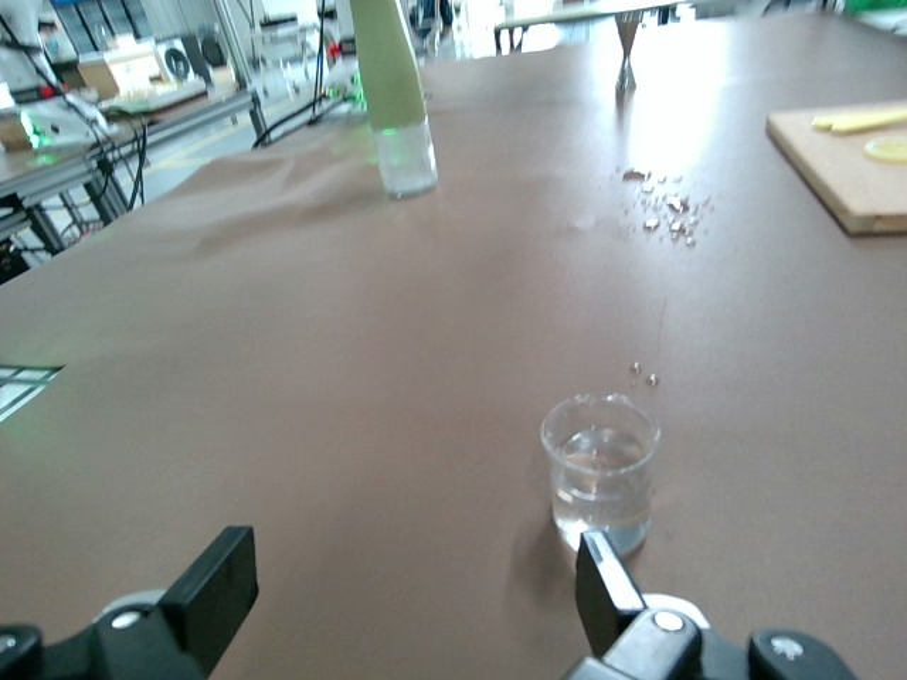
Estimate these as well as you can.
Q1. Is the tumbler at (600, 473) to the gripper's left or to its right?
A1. Right.

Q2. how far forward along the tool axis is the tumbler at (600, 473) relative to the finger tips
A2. Around 0.063m.

